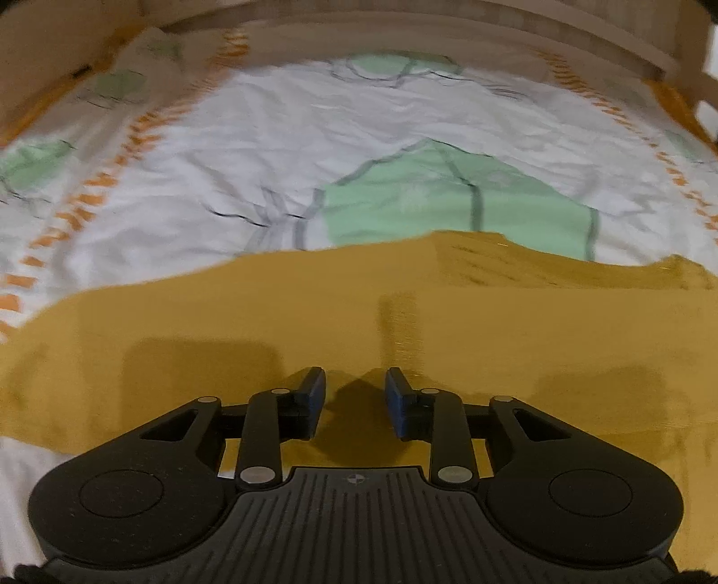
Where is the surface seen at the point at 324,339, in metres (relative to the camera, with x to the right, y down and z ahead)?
(-0.016, 0.022, 0.178)

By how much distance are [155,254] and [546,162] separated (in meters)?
0.395

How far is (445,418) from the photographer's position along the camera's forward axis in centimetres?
8.6

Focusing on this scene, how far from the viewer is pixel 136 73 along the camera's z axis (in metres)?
0.493

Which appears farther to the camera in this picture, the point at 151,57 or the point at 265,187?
the point at 151,57

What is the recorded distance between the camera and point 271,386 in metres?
0.161

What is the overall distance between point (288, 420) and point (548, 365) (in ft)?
0.469

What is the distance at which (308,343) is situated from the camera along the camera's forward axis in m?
0.177

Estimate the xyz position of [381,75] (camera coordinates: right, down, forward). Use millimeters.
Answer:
(49, -407, 507)

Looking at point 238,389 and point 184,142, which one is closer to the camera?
point 238,389

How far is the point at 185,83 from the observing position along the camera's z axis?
554mm

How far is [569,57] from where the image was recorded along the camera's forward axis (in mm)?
635

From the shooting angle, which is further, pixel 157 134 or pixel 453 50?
pixel 453 50

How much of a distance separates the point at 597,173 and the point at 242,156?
1.328 ft

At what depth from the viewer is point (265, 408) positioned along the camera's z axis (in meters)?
0.091

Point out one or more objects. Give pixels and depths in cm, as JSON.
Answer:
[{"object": "white bed cover", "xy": [251, 134], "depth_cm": 36.2}, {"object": "mustard-yellow garment", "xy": [313, 324], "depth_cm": 18.5}]

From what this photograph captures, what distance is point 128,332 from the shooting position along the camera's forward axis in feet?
0.574

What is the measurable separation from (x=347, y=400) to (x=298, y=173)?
0.233m
